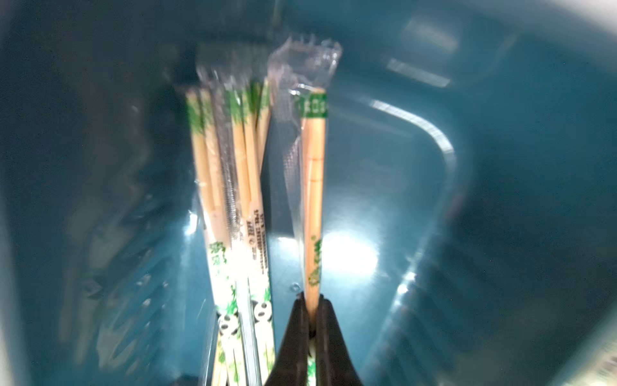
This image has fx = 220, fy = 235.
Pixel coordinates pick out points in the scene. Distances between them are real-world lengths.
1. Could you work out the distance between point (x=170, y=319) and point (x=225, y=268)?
Around 5.9 centimeters.
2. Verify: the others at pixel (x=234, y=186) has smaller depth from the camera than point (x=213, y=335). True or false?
True.
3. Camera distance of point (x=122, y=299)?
Around 9.6 centimeters.
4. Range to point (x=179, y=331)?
Around 13.8 centimeters.
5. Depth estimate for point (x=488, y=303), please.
Around 9.0 centimeters.
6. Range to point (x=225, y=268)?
Around 11.1 centimeters.
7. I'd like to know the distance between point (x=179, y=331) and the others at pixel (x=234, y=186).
Around 10.6 centimeters.
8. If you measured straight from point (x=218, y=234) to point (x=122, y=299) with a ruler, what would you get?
Around 4.8 centimeters.
